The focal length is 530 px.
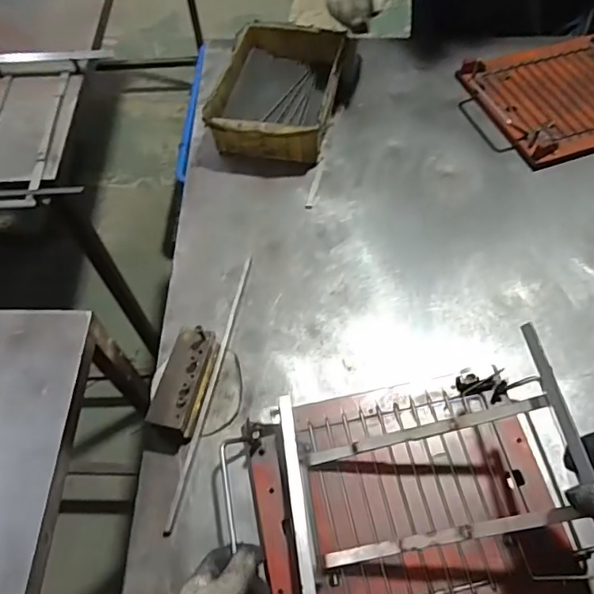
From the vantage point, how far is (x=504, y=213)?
747 mm

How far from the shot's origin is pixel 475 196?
2.491ft

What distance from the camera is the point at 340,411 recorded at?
605 millimetres

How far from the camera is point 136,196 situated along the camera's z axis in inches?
67.76

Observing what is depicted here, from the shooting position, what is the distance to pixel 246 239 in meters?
0.740

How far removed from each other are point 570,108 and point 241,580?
83.5cm

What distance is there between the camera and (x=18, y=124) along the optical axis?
2.513 feet

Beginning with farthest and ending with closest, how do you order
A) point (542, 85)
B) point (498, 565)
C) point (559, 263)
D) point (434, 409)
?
point (542, 85) → point (559, 263) → point (434, 409) → point (498, 565)

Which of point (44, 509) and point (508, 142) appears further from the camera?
point (508, 142)

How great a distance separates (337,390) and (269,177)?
38.0cm

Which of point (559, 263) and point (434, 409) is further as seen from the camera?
point (559, 263)

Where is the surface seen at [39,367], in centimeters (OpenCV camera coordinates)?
(-24.6, 6.8, 50.7)

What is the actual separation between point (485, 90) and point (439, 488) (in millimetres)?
636

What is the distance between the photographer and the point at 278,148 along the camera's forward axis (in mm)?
804

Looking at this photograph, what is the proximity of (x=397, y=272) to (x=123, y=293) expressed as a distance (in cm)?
50.6

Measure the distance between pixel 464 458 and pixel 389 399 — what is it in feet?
0.332

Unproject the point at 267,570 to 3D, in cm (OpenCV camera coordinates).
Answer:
(-3.0, 27.6, 53.4)

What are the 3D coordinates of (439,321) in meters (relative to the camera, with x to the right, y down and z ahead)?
(0.179, 0.030, 0.668)

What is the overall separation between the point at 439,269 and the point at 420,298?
53 mm

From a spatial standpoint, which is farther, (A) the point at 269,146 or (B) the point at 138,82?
(B) the point at 138,82

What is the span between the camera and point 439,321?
0.668 m

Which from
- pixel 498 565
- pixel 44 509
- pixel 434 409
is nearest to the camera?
pixel 44 509

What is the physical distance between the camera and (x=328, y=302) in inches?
27.29
